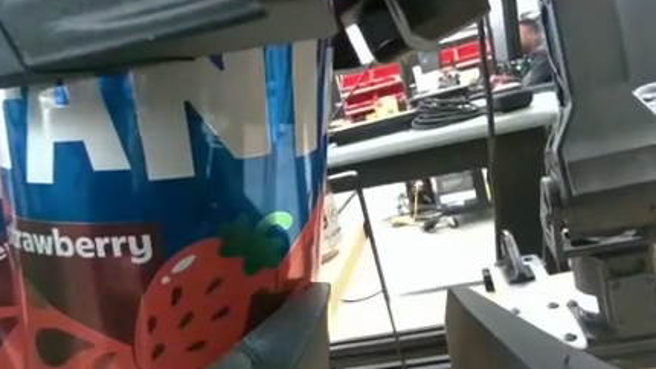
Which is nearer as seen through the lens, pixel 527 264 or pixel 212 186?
pixel 212 186

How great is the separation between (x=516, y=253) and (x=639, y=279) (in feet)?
0.50

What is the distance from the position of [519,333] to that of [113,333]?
0.238ft

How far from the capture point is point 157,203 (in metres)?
0.09

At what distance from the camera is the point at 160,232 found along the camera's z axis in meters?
0.09

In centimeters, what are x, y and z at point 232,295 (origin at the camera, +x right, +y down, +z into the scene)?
(-1.8, 2.1, 9.5)

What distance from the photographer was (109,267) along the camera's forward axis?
0.09 meters

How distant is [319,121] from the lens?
10.3 cm

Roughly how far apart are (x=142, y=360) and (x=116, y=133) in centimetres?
4.4

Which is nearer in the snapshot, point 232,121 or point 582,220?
point 232,121

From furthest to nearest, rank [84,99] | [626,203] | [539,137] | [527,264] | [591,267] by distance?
[539,137], [527,264], [591,267], [626,203], [84,99]

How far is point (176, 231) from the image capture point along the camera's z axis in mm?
88

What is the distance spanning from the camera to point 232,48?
0.07m

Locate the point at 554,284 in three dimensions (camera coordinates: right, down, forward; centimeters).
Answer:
(20.4, 9.0, 43.2)

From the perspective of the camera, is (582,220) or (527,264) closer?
(582,220)

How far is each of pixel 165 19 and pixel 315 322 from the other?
52 mm

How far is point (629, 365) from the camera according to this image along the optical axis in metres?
0.33

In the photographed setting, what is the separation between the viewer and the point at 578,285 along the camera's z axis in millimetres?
363

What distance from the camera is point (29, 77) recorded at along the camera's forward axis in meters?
0.07

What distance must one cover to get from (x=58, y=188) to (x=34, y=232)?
1.1 cm

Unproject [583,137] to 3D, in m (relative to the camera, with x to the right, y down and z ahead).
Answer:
(0.164, -0.030, 0.314)

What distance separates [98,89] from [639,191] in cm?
32.0

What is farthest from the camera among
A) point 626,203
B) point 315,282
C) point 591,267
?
point 591,267
